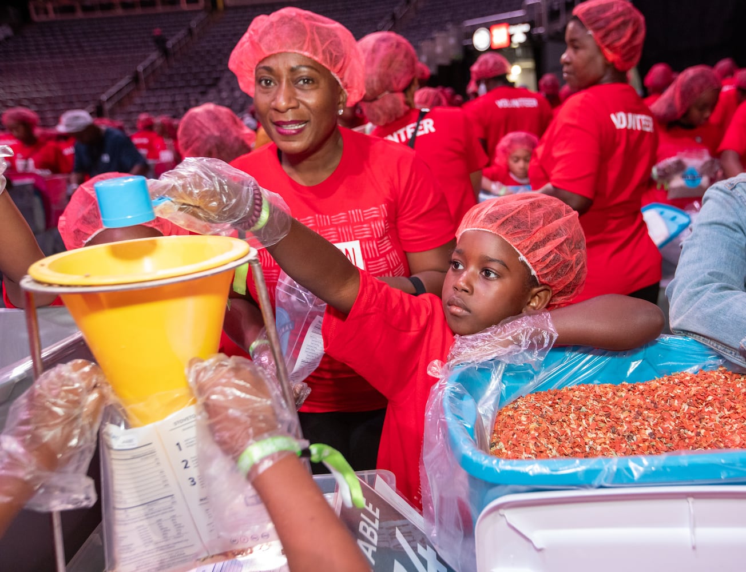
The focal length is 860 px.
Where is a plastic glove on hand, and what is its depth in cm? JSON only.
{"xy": [240, 405], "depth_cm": 85.9}
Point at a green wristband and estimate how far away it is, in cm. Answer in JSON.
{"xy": [265, 451], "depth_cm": 83.0}
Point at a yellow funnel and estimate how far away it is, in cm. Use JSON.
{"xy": [147, 312], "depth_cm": 85.1}
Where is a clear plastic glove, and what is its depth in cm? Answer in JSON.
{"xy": [223, 198], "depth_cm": 115.2}
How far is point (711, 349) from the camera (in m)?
1.448
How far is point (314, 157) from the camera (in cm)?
182.3
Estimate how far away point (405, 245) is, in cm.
187.9
